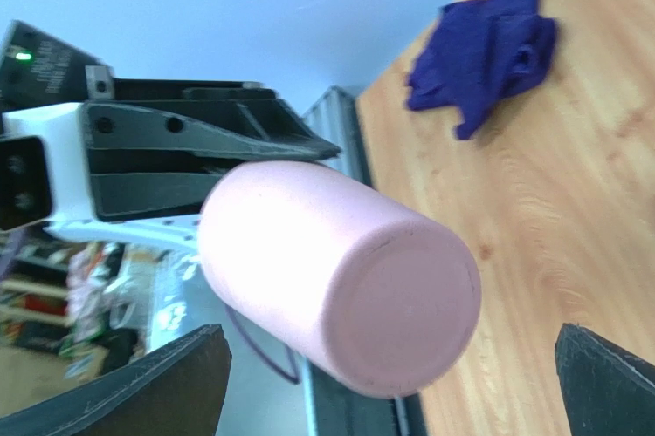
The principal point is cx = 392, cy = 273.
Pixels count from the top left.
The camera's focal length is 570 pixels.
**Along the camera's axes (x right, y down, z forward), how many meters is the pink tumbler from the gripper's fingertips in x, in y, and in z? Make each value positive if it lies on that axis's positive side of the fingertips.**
(-0.014, -0.017, 0.020)

